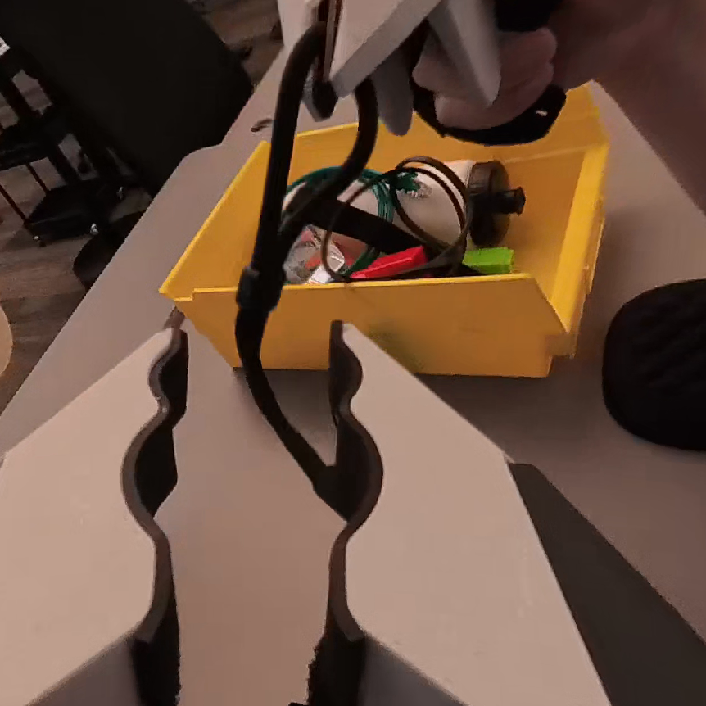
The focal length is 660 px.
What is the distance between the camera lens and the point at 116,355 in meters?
0.651

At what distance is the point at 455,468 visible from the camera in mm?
95

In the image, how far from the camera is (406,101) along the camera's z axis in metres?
0.208

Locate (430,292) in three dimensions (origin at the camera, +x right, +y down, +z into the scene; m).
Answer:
(0.043, -0.034, 0.418)

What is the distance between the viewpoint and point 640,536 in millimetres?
371

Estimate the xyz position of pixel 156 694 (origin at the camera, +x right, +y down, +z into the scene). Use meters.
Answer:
(-0.023, 0.040, 0.072)

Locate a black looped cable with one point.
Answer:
(272, 253)

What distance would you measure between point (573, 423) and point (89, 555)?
0.397 m

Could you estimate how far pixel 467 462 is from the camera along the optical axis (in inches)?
3.82

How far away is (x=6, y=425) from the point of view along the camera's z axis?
2.057 feet

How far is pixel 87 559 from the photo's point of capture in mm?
74

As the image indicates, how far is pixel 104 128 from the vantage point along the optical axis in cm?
99.5
